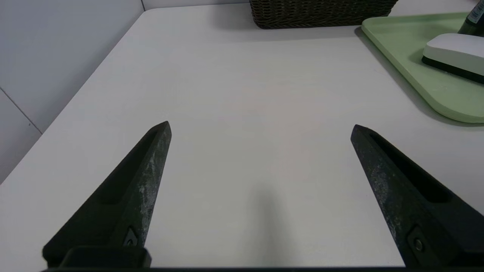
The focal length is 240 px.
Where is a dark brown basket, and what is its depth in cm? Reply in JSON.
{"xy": [276, 13], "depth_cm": 40.7}
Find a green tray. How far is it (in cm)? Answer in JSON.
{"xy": [401, 34], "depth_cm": 38.8}
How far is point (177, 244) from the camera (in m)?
0.173
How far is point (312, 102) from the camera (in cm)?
27.9
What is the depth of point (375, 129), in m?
0.244
